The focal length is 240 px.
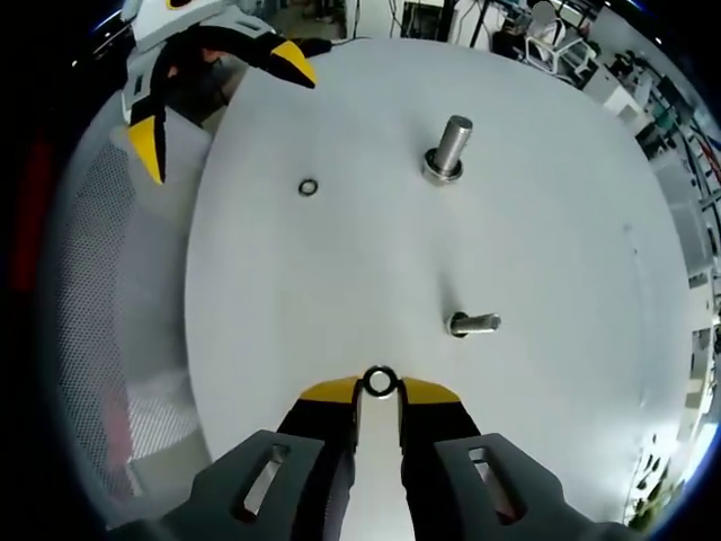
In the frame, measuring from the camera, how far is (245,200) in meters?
0.196

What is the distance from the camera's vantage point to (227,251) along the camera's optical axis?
184 mm

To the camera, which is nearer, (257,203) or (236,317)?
(236,317)

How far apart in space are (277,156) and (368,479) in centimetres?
30.6

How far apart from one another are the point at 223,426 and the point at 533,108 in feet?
1.875

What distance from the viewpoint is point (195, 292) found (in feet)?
0.575

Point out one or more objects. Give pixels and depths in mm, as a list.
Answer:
- small bolt [473,325]: 131 mm

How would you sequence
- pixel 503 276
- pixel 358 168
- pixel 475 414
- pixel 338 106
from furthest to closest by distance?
pixel 338 106, pixel 358 168, pixel 503 276, pixel 475 414

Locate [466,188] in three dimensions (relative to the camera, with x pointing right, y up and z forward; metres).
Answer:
(0.091, 0.080, 0.199)

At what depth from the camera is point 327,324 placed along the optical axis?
170 mm

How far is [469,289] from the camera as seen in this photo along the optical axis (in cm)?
17.6

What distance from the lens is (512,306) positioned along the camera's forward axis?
0.174 metres

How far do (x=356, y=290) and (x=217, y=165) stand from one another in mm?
212

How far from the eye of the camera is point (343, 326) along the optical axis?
0.556 feet

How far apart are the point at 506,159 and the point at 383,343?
232 mm

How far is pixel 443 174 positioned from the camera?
18.5 centimetres

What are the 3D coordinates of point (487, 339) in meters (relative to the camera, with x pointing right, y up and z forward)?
(0.093, -0.051, 0.167)

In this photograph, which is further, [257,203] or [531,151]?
[531,151]
